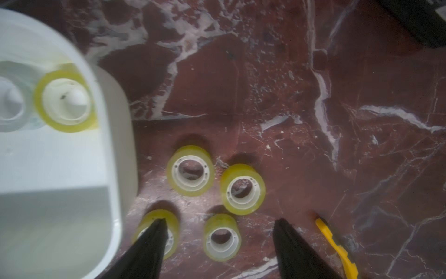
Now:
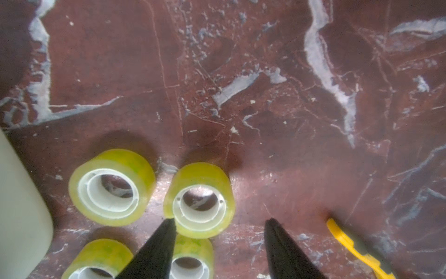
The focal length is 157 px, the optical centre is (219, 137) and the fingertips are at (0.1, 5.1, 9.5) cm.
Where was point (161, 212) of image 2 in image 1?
[214, 192]
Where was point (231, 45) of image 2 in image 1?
[276, 98]
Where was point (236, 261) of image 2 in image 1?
[250, 243]
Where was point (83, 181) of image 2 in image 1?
[176, 162]
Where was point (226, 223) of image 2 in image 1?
[257, 206]
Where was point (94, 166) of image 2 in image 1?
[187, 153]
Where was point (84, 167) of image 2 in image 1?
[180, 152]
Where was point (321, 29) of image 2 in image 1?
[324, 99]
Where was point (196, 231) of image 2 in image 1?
[236, 208]
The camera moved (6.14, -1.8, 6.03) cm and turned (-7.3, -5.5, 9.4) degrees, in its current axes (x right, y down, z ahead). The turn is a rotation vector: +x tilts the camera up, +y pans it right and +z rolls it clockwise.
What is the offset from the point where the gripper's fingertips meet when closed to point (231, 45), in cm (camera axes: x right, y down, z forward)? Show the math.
Match in image 1: (276, 98)
Lens distortion: small
Without the rotation = (276, 98) rotated by (7.3, 5.5, -9.4) degrees = (287, 63)
Shift in x = 287 − 231 = 56 px
Pixels from centre = 287 − 219 = 68 px
Depth = (focal length × move right − pixels from centre × move ahead) ÷ shift = (157 × 6.14 − 68 × 6.03) ÷ 56 = (963.98 − 410.04) ÷ 56 = 553.94 ÷ 56 = 9.9 cm
Right of the camera ≈ 0.7 cm
Down from the camera ≈ -5.4 cm
From the fingertips = (right, down, depth) − fingertips = (0.7, -5.4, 9.9) − (0.1, 5.1, 9.5) = (0.6, -10.5, 0.4) cm
Between the fingers? no
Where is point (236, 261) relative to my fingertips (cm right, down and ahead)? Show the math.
Match in image 1: (250, 243)
Lens distortion: small
Without the rotation = (250, 243) rotated by (7.3, 5.5, -9.4) degrees = (278, 211)
Shift in y = 211 − 261 = -50 px
Pixels from centre = 211 − 137 = 74 px
Depth = (focal length × move down − pixels from centre × move ahead) ÷ shift = (157 × (-1.8) − 74 × 6.03) ÷ (-50) = (-282.6 − 446.22) ÷ (-50) = -728.82 ÷ (-50) = 14.6 cm
Right of the camera ≈ 1.6 cm
Down from the camera ≈ 10.8 cm
From the fingertips = (right, down, depth) − fingertips = (1.6, 10.8, 14.6) − (0.1, 5.1, 9.5) = (1.5, 5.7, 5.1) cm
Between the fingers? no
